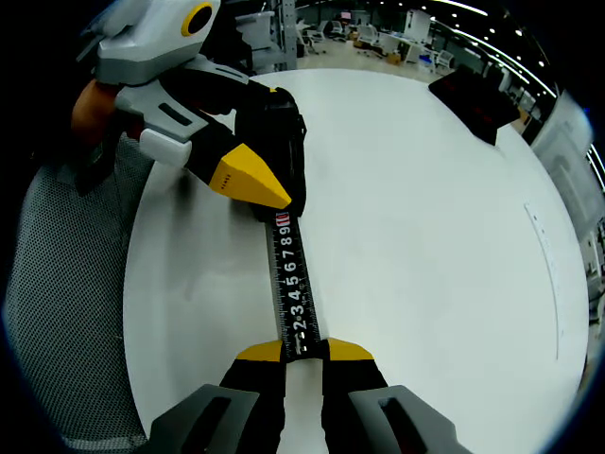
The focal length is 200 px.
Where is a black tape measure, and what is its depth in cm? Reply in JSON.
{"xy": [293, 295], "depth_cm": 11.7}
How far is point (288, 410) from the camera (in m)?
0.100
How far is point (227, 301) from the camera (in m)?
0.134
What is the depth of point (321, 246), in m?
0.155
